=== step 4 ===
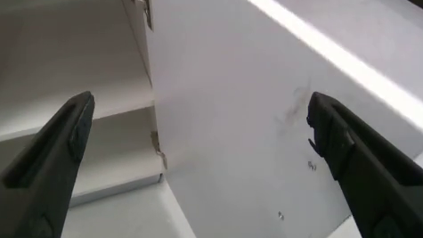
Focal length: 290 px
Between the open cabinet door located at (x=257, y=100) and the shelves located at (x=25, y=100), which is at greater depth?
the shelves
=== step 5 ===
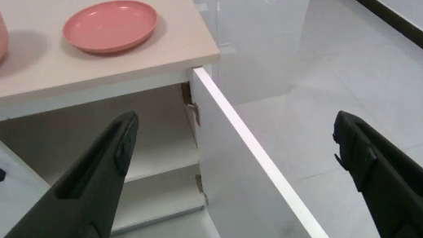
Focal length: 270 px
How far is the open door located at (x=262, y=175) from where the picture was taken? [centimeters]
roughly 35 cm
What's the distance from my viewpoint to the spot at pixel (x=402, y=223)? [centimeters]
roughly 8 cm
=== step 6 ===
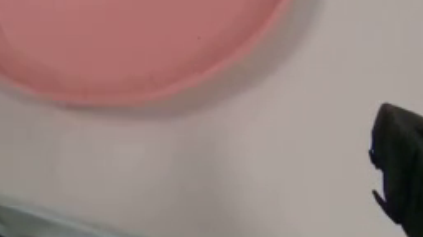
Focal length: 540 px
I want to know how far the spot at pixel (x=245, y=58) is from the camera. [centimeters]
roughly 24 cm
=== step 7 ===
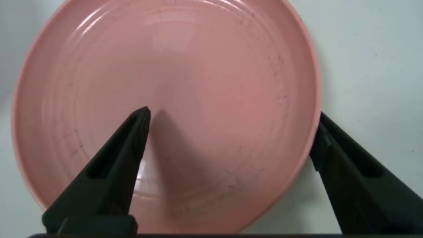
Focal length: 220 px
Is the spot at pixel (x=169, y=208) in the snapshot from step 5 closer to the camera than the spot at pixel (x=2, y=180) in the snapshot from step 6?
no
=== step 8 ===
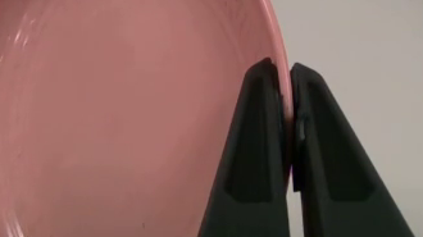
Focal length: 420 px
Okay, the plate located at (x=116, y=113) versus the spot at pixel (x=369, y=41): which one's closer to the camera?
the plate located at (x=116, y=113)
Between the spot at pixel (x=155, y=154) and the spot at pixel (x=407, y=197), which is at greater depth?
the spot at pixel (x=407, y=197)
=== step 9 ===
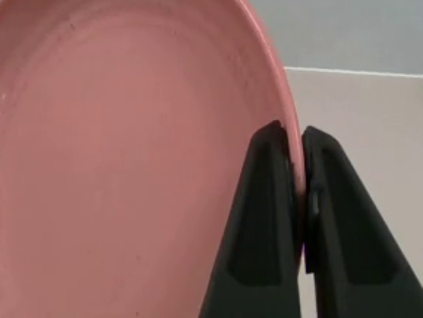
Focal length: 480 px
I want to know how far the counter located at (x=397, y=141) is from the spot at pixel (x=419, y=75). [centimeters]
roughly 17 cm
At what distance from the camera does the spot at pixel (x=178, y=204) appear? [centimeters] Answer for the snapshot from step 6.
roughly 21 cm
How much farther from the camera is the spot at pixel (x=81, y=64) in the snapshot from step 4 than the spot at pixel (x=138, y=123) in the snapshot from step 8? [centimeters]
48 cm
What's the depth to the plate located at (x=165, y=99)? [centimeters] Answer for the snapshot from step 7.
roughly 13 cm
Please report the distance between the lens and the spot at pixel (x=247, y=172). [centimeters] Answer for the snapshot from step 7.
roughly 11 cm
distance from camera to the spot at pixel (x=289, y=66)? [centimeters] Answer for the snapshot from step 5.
roughly 136 cm
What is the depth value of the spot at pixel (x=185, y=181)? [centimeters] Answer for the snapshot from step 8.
roughly 15 cm
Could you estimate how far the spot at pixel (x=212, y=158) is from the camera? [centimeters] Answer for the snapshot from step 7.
roughly 12 cm
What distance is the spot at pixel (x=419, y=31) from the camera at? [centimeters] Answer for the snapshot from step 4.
roughly 152 cm
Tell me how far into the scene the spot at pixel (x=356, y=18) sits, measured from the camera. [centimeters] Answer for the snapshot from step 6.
roughly 24 cm
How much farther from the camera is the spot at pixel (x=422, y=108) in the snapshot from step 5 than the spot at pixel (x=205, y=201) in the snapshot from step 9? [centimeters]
118 cm
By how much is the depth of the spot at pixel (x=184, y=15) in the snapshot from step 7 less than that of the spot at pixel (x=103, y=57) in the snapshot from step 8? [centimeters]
4 cm
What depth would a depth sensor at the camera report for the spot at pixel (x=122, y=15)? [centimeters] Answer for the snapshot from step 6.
roughly 25 cm
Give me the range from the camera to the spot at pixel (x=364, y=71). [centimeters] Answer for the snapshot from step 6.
roughly 23 cm
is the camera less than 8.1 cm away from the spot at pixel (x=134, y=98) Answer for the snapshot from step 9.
no
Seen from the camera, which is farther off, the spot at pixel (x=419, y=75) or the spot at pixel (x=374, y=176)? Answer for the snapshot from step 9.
the spot at pixel (x=419, y=75)
